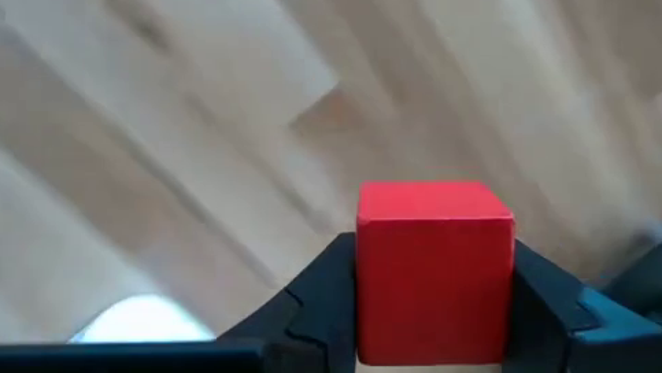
Taking depth into account, the red cube at <435, 272> and the spot at <25, 272> are twenty-one centimetres apart.
The scene depth at the red cube at <435, 272> is eight centimetres.
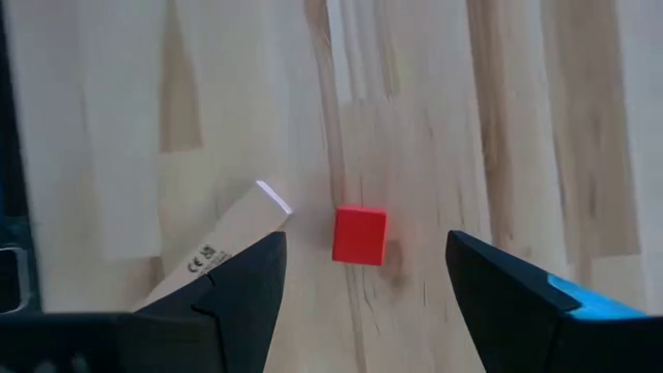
Taking depth into account, the spot at <239, 68> and the small red cube at <359, 235> are fourteen centimetres apart.
The scene depth at the small red cube at <359, 235> is nineteen centimetres.
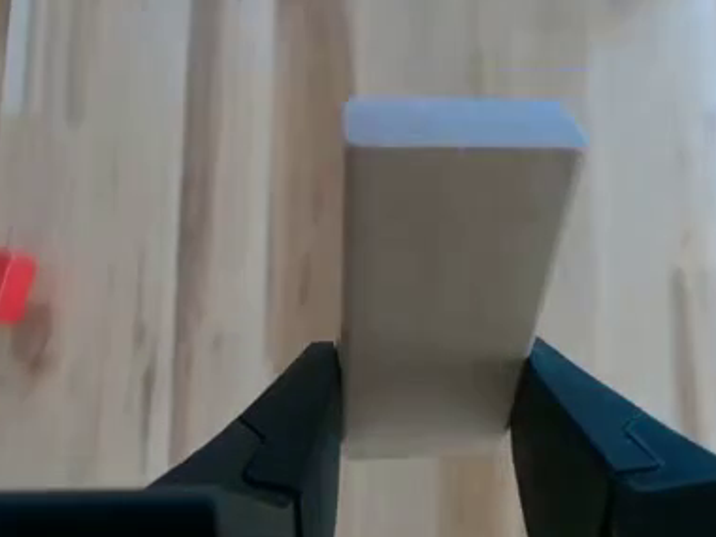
Taking depth into account, the plain tan block at <460, 260> and the spot at <204, 208> are twenty-five centimetres apart.
The scene depth at the spot at <692, 204> is thirty-five centimetres.
